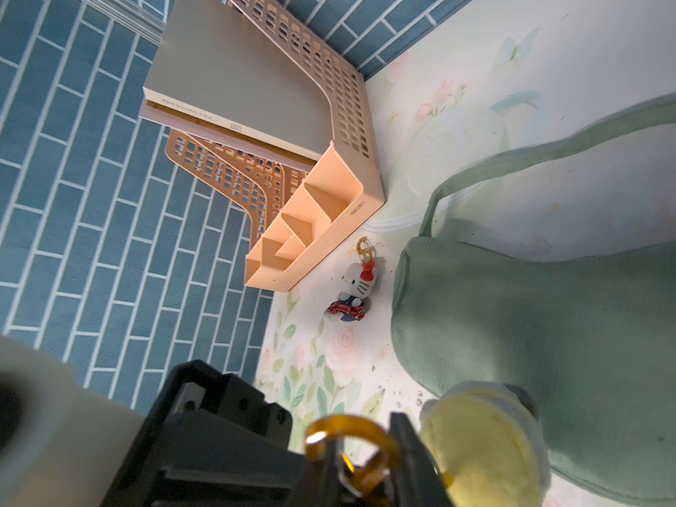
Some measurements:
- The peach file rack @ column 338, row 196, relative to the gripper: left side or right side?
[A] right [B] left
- B
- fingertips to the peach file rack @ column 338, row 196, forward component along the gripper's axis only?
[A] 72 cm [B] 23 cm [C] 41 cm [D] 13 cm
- C
